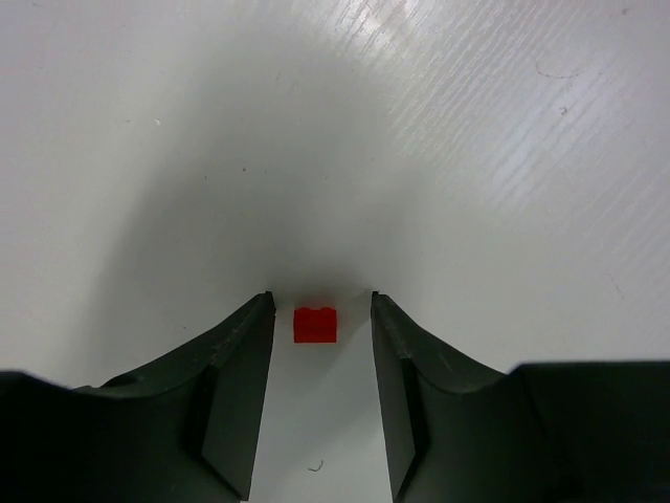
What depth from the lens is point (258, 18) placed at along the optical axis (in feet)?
0.38

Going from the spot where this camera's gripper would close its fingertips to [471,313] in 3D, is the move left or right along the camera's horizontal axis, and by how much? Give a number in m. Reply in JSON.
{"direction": "right", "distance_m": 0.057}

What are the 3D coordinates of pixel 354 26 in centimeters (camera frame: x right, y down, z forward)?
(0.4, -6.5, 11.7)

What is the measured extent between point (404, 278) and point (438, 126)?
0.05 meters

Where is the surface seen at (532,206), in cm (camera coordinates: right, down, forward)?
(6.7, -1.6, 14.1)

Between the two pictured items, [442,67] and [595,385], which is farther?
[442,67]

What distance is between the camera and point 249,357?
0.11 metres

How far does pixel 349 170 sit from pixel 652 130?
0.10 metres

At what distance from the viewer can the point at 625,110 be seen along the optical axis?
0.427 feet

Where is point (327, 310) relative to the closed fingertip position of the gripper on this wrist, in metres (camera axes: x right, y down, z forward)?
(0.002, 0.003, 0.002)

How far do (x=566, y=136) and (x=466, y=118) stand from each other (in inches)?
1.36

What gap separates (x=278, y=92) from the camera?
12.3 cm

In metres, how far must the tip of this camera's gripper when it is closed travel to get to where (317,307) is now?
0.003

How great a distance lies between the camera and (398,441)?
0.09 meters

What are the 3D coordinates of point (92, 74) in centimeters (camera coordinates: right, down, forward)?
(-7.2, -5.2, 11.8)

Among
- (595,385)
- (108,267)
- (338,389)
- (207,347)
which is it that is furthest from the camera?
(338,389)

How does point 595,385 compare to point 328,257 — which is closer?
point 595,385

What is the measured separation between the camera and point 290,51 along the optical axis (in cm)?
11.9

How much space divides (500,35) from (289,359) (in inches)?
5.18

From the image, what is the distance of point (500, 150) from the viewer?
13.3 cm

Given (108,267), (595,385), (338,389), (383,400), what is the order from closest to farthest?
1. (595,385)
2. (383,400)
3. (108,267)
4. (338,389)

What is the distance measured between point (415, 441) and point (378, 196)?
0.08 meters

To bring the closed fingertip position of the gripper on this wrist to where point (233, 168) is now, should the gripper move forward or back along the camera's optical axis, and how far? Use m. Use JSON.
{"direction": "back", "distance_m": 0.019}

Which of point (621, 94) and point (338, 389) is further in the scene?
point (338, 389)

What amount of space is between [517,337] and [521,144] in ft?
0.25

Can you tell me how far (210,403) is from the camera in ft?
0.26

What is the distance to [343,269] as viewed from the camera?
0.15 m
